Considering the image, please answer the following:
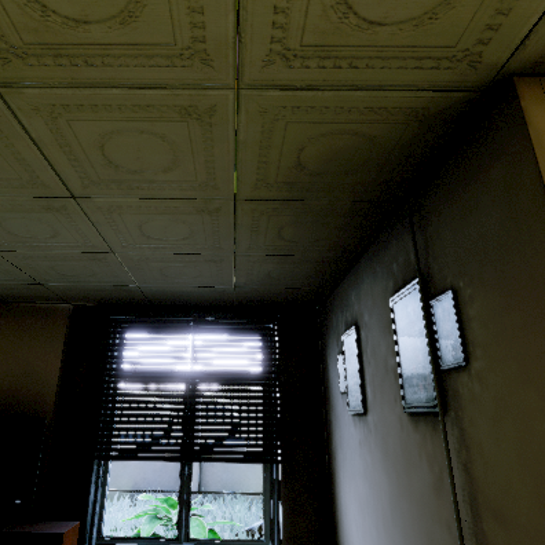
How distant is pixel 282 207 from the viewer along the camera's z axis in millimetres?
2785

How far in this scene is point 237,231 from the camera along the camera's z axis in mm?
3156

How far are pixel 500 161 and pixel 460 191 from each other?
0.32 metres

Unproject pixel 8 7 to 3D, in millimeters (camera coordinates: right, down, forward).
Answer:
(-870, -875, 1290)

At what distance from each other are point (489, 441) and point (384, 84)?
4.94 ft

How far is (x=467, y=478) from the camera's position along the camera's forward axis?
2162mm

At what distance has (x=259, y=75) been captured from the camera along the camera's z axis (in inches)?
65.1

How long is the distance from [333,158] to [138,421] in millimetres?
3886

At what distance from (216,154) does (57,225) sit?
1495mm

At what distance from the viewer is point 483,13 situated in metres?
1.44

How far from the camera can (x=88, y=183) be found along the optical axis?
7.94ft

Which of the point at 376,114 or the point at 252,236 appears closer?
the point at 376,114

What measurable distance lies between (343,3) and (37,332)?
4.96 metres

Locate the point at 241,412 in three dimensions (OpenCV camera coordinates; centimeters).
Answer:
(-37, 150, 501)

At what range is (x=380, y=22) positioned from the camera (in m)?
1.45

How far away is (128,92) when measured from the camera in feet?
5.61

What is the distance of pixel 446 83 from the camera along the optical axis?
5.76ft

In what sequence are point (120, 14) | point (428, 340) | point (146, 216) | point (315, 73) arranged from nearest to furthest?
1. point (120, 14)
2. point (315, 73)
3. point (428, 340)
4. point (146, 216)

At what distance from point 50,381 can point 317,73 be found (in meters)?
4.63

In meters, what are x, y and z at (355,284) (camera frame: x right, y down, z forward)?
(0.69, 0.08, 3.93)

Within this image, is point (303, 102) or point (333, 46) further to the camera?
point (303, 102)

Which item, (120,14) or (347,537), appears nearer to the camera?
(120,14)

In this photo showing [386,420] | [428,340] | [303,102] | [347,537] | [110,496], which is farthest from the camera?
[110,496]
